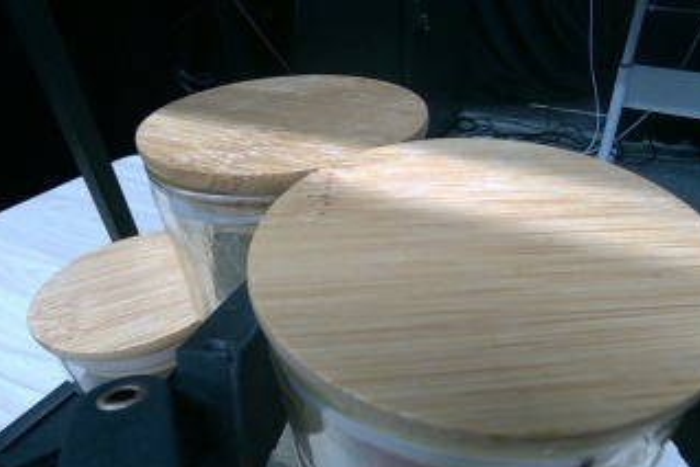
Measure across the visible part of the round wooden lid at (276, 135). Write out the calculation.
Actual size ≈ 5.9 cm
Edge pixels: (140, 155), (427, 114)
Apparent size = √((427 - 140)² + (155 - 114)²) = 290 px
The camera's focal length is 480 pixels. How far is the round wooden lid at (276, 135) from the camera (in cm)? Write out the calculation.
Distance = focal length × actual size / apparent size = 480 × 5.9 / 290 = 9.8 cm
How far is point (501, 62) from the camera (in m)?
1.991
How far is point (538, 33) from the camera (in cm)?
183.4
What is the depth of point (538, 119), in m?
2.081
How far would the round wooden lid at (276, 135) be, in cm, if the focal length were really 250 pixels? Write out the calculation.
Distance = focal length × actual size / apparent size = 250 × 5.9 / 290 = 5.1 cm
